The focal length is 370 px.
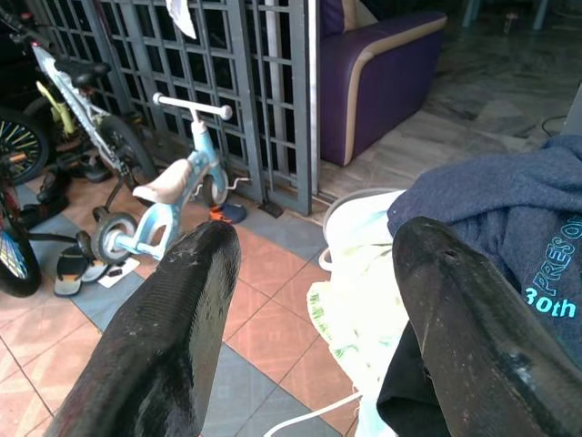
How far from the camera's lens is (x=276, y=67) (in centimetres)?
109.1

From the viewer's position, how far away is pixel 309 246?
3.962 ft

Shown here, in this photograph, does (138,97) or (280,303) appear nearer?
(280,303)

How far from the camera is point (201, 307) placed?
67mm

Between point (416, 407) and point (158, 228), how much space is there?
1.081 metres

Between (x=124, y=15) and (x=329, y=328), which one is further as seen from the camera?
(x=124, y=15)

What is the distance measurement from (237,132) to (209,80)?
191mm

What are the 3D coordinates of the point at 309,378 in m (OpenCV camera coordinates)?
(0.040, 0.389, 0.901)

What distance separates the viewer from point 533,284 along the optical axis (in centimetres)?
17.2

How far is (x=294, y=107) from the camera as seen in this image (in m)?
1.118

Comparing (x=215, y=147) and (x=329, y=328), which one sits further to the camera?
(x=215, y=147)

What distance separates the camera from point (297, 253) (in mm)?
1186

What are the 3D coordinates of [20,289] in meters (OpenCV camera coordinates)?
(-0.773, 0.202, 1.047)

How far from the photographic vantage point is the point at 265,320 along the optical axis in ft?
3.334

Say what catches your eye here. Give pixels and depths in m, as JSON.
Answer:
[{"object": "pale green-patterned cloth", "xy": [356, 305], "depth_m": 0.276}]

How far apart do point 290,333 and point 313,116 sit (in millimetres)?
691

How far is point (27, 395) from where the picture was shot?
898 mm

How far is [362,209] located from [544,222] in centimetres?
17.7
